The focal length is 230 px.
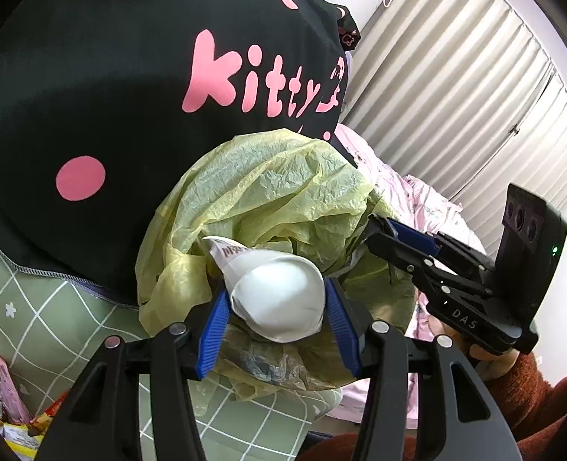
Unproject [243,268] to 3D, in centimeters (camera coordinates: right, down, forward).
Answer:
(-2.0, 1.9, 11.2)

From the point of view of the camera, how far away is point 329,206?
195 millimetres

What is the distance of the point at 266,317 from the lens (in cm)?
10.9

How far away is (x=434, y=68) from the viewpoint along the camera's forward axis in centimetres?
110.2

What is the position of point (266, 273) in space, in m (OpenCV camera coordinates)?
(-0.009, 0.021, 0.112)

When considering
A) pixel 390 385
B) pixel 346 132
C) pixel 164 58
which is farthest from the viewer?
pixel 346 132

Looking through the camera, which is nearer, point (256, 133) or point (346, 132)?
point (256, 133)

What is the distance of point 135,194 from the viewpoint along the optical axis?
144 millimetres

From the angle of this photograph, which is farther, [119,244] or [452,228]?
[452,228]

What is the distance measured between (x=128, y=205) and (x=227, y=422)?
21.7 centimetres

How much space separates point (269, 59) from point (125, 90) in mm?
144

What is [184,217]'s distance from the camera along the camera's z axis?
0.14 meters

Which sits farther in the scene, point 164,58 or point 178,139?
point 178,139

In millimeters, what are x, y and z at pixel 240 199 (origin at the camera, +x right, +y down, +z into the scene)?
(-31, -22, 164)

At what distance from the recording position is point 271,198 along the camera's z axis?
175mm

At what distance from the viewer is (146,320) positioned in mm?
137

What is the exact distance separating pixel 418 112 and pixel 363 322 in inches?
76.33

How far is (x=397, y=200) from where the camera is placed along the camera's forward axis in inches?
47.24

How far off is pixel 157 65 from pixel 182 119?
47mm

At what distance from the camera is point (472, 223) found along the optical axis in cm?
171.4

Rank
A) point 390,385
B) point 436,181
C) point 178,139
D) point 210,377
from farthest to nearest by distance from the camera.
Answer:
point 436,181 > point 210,377 > point 178,139 > point 390,385

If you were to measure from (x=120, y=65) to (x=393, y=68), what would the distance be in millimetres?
1892

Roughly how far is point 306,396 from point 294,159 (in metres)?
0.28
